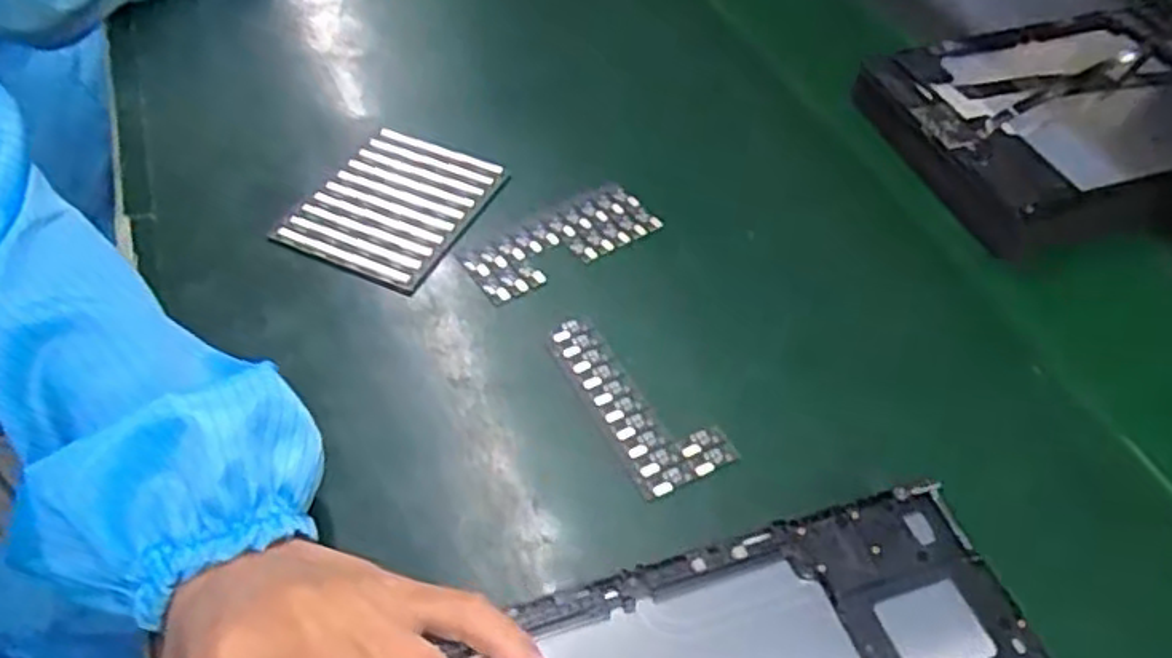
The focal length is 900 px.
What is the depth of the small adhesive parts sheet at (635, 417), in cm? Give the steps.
Edges: (572, 319), (679, 487)
Real size ~ 8.8 cm
Size in pixels = sqrt((679 - 572)**2 + (487 - 319)**2) = 199 px
Depth = focal length * real size / size in pixels = 900 * 8.8 / 199 = 39.8 cm
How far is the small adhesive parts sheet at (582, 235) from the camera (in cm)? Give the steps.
Edges: (472, 280), (640, 201)
Real size ~ 9.5 cm
Size in pixels = sqrt((640 - 472)**2 + (280 - 201)**2) = 186 px
Depth = focal length * real size / size in pixels = 900 * 9.5 / 186 = 46.0 cm
